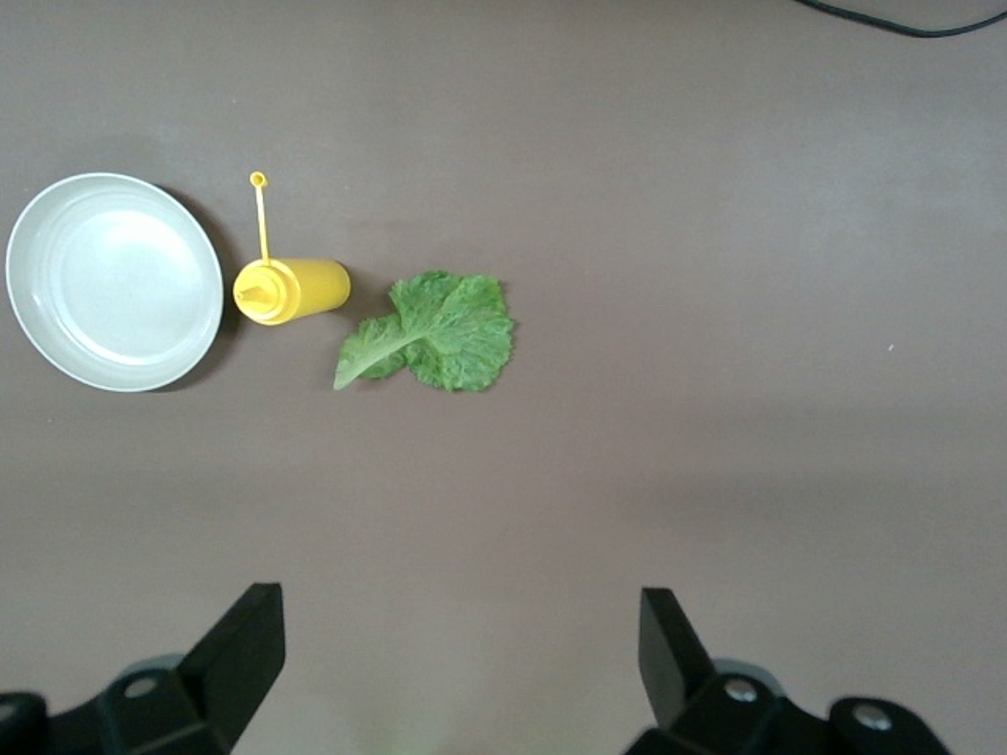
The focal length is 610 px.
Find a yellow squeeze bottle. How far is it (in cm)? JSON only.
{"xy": [277, 291], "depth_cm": 42.5}
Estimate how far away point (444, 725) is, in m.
0.656
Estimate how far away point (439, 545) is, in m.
0.617
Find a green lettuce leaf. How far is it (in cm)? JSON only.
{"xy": [449, 329], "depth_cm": 55.7}
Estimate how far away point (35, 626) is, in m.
0.644
